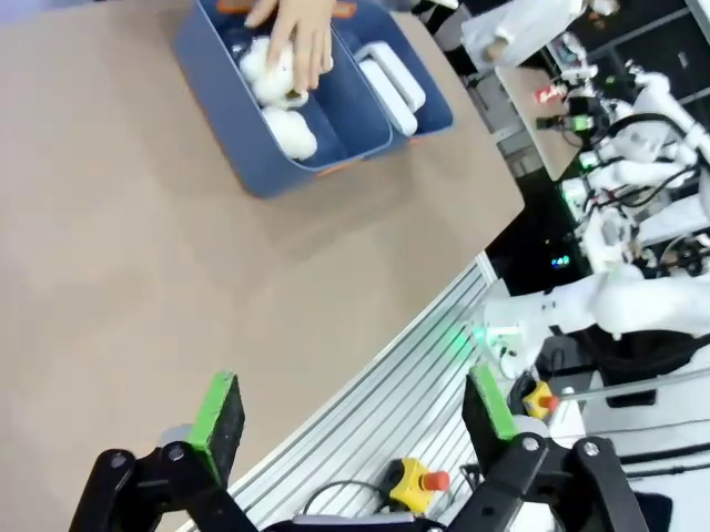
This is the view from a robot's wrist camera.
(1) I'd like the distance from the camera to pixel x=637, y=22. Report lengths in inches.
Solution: 104.1 inches.
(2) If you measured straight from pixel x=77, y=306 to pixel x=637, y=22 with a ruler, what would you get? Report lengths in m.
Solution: 4.521 meters.
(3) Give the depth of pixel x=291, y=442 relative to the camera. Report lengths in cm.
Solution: 56.3 centimeters.
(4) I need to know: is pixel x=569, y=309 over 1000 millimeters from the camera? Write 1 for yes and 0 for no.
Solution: 0
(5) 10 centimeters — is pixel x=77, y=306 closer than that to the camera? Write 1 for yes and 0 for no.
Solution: 0
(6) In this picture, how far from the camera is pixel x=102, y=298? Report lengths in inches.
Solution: 12.5 inches.
